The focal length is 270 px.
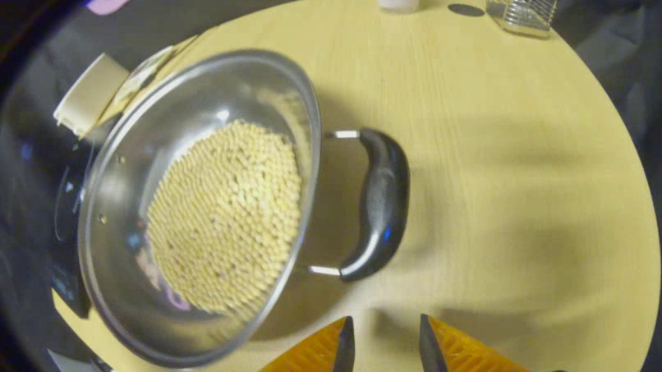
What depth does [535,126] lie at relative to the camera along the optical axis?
0.592 ft

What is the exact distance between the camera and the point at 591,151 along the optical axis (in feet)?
0.508

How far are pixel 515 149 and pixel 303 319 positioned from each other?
0.230 m

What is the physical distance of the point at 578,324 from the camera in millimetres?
105

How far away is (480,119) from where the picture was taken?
7.76 inches

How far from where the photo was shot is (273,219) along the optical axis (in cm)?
20.1

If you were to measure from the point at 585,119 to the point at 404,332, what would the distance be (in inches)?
11.42

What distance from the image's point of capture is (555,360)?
100 mm

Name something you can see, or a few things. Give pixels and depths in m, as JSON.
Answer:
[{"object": "table", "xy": [512, 161], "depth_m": 0.175}]

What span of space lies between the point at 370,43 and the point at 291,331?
34.3cm

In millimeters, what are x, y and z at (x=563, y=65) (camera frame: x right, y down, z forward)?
(273, -192, 199)

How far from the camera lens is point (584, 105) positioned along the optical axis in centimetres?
17.3

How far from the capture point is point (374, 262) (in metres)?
0.101

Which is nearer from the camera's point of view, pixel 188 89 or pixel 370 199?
pixel 370 199

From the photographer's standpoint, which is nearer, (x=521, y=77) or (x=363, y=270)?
(x=363, y=270)

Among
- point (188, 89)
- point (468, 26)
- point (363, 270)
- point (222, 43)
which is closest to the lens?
point (363, 270)

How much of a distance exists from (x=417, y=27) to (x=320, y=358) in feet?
1.270

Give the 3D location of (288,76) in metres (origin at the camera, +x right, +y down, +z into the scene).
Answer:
(-0.032, -0.086, 0.169)
